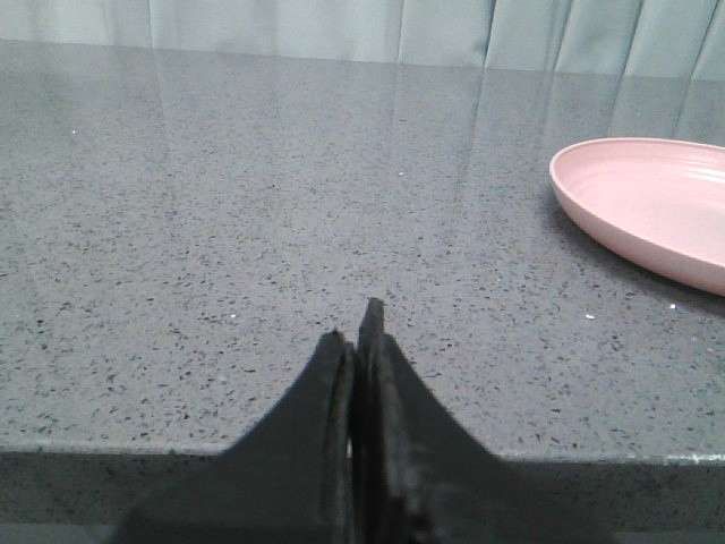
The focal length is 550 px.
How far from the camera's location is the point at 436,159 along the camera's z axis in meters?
0.429

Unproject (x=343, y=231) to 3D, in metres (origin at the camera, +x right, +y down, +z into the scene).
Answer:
(-0.011, -0.009, 0.313)

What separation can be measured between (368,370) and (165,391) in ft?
0.391

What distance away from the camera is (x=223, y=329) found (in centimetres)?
23.1

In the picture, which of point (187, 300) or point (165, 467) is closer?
point (165, 467)

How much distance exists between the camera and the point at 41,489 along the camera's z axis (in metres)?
0.180

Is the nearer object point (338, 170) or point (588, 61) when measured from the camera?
point (338, 170)

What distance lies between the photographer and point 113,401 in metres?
0.194

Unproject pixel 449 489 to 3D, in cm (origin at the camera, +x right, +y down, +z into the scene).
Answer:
(1.0, 2.7, 6.4)

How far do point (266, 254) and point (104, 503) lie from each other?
135mm

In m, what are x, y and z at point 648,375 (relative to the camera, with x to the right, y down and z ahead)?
(0.112, 0.051, 0.221)

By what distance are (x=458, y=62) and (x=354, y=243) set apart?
0.541m

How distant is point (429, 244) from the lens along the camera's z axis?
0.306 m

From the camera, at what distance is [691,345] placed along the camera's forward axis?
0.240 meters

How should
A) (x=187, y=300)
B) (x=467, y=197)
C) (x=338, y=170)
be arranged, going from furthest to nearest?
(x=338, y=170) > (x=467, y=197) > (x=187, y=300)

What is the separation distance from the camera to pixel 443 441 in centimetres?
7.6

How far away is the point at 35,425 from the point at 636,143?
40.3 cm

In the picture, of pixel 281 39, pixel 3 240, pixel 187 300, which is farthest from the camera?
pixel 281 39

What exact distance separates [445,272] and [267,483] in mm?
224

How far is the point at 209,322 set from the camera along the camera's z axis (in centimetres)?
23.4

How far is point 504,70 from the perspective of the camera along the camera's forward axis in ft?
2.463

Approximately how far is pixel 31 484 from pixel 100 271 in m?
0.109

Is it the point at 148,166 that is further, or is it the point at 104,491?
the point at 148,166
